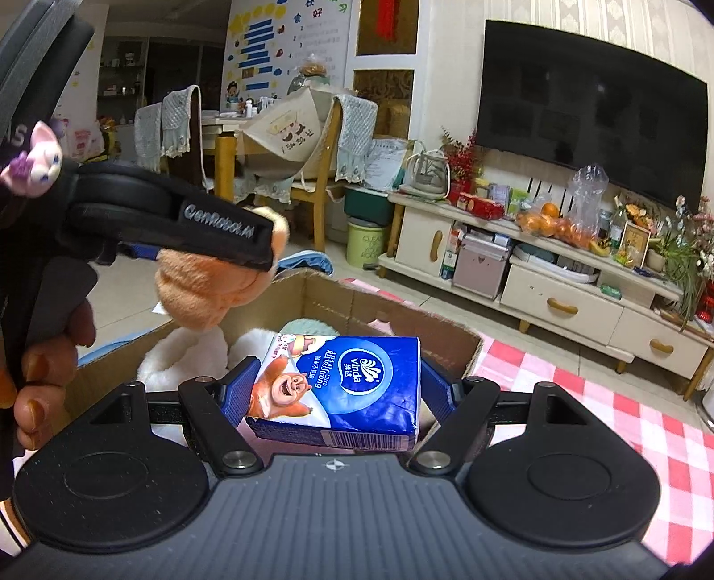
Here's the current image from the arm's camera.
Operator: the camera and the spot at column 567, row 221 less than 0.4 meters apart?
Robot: No.
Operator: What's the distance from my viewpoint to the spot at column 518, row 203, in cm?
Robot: Roughly 121.2 centimeters.
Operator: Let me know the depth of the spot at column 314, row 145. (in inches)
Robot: The camera is 49.6 inches from the spot at column 314, row 145.
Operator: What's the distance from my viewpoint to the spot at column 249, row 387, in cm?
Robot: Maybe 12.6 centimeters.
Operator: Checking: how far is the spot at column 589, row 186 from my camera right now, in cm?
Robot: Close to 96.6 centimeters.
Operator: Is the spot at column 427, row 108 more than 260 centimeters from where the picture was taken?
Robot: No.
